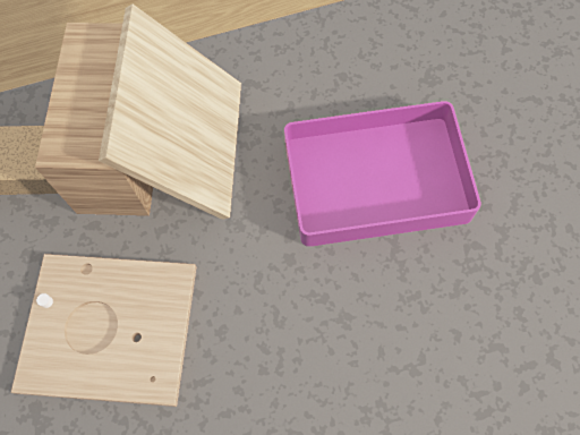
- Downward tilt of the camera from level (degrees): 68°
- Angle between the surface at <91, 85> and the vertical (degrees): 90°
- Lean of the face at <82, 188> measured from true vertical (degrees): 0°
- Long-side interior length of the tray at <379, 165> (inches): 5.6 inches
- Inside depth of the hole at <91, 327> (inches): 0.2 inches
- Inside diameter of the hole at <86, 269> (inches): 0.4 inches
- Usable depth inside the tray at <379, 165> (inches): 1.0 inches
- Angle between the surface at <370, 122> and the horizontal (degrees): 88°
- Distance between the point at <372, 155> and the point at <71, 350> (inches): 11.5 inches
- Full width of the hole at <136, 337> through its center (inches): 0.3 inches
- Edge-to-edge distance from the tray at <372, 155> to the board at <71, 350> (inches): 3.5 inches
